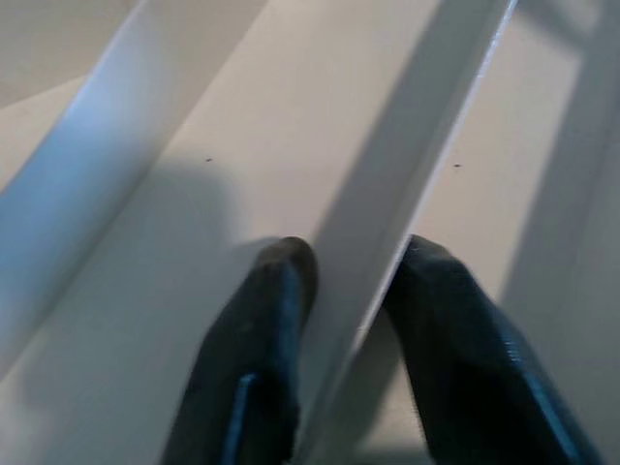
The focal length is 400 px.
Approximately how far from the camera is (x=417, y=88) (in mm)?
130

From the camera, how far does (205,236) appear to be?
12.1 centimetres

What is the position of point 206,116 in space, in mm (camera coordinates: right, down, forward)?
(-38, -41, 139)

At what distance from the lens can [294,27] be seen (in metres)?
0.150

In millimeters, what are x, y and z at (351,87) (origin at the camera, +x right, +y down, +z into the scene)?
(13, -50, 136)

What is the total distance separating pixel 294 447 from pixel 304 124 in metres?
0.098

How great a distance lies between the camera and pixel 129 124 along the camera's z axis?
12.1cm

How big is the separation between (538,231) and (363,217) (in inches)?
1.91

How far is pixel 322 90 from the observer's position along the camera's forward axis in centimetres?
13.7

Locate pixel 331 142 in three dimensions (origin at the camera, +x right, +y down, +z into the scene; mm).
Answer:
(6, -29, 127)

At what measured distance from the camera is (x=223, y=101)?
0.141 m

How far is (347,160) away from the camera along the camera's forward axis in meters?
0.124

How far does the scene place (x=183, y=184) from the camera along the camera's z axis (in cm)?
12.9

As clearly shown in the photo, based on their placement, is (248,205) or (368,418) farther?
(248,205)

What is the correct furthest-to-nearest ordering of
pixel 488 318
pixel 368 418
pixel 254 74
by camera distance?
pixel 254 74, pixel 368 418, pixel 488 318

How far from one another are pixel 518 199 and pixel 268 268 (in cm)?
7.9

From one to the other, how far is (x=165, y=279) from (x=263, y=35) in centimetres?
10.0

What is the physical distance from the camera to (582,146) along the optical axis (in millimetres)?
122

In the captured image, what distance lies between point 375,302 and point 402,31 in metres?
0.104

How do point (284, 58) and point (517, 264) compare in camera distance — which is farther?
point (284, 58)

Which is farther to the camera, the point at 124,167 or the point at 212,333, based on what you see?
the point at 124,167

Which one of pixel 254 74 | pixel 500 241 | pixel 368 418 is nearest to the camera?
pixel 368 418
